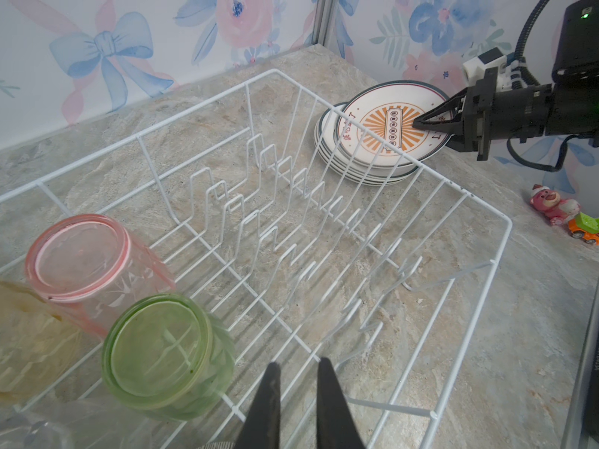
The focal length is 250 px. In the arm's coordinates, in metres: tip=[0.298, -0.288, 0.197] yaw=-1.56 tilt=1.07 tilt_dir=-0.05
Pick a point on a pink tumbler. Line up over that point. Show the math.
Pink tumbler: at (93, 270)
Going straight down, the gripper lands at: (270, 400)
Gap right in the picture ≈ -0.131 m
Gap up in the picture ≈ 0.069 m
Picture right, in the arm's axes = (cos(yaw), sin(yaw)) = (cos(-1.56), sin(-1.56)) = (0.011, -1.000)
Picture up, in the arm's axes = (-sin(yaw), cos(yaw)) = (1.000, 0.011)
Move = gap right × picture right + gap up × picture up = -0.131 × (0.011, -1.000) + 0.069 × (1.000, 0.011) = (0.068, 0.132) m
New position = tip + move = (0.298, -0.288) + (0.068, 0.132) = (0.366, -0.156) m
Distance to move = √(0.068² + 0.132²) = 0.148 m
Lined up already (within 0.02 m)? 0.148 ≥ 0.02, so no
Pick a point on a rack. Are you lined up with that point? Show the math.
Rack: at (300, 251)
Going straight down, the gripper lands at: (270, 400)
Gap right in the picture ≈ 0.034 m
Gap up in the picture ≈ 0.156 m
Picture right, in the arm's axes = (cos(yaw), sin(yaw)) = (cos(-1.56), sin(-1.56)) = (0.011, -1.000)
Picture up, in the arm's axes = (-sin(yaw), cos(yaw)) = (1.000, 0.011)
Move = gap right × picture right + gap up × picture up = 0.034 × (0.011, -1.000) + 0.156 × (1.000, 0.011) = (0.156, -0.032) m
New position = tip + move = (0.298, -0.288) + (0.156, -0.032) = (0.454, -0.320) m
Distance to move = √(0.156² + (-0.032)²) = 0.159 m
Lined up (within 0.02 m)? 0.159 ≥ 0.02, so no
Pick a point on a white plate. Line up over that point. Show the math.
White plate: at (387, 106)
Going straight down, the gripper lands at: (270, 400)
Gap right in the picture ≈ 0.181 m
Gap up in the picture ≈ 0.393 m
Picture right, in the arm's axes = (cos(yaw), sin(yaw)) = (cos(-1.56), sin(-1.56)) = (0.011, -1.000)
Picture up, in the arm's axes = (-sin(yaw), cos(yaw)) = (1.000, 0.011)
Move = gap right × picture right + gap up × picture up = 0.181 × (0.011, -1.000) + 0.393 × (1.000, 0.011) = (0.395, -0.177) m
New position = tip + move = (0.298, -0.288) + (0.395, -0.177) = (0.693, -0.465) m
Distance to move = √(0.395² + (-0.177)²) = 0.433 m
Lined up already (within 0.02 m)? 0.433 ≥ 0.02, so no
